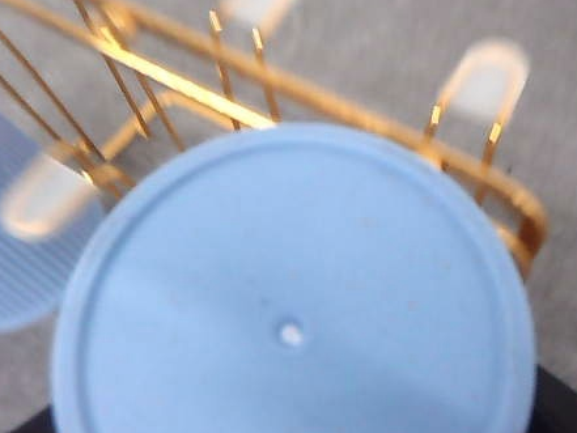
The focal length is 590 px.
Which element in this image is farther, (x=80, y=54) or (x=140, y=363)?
(x=80, y=54)

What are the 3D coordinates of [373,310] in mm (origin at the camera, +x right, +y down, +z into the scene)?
(11, 12, 75)

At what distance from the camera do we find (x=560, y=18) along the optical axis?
34.2 cm

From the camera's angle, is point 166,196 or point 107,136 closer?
point 166,196

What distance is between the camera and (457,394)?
0.071 meters

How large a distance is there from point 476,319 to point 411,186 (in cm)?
1.9

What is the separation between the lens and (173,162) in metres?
0.084

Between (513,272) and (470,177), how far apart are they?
0.208 ft

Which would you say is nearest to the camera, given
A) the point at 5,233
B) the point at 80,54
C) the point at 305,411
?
the point at 305,411

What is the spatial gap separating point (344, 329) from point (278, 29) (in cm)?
32.5

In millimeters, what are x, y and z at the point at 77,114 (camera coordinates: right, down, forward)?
(-126, -61, 363)

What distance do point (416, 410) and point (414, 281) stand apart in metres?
0.016

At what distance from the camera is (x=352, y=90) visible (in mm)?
341

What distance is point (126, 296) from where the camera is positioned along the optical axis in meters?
0.079

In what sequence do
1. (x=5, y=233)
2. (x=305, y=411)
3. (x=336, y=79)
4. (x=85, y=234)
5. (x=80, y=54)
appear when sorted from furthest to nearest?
(x=80, y=54), (x=336, y=79), (x=85, y=234), (x=5, y=233), (x=305, y=411)

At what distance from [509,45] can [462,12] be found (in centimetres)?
3.7

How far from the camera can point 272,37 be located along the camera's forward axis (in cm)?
36.9

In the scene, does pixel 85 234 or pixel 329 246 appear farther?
pixel 85 234

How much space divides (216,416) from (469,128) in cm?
27.7

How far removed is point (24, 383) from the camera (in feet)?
0.959

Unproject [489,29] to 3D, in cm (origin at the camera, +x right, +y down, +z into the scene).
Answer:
(11.9, -11.1, 34.7)

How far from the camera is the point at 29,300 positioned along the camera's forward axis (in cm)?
25.0

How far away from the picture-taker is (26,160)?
22.6 cm
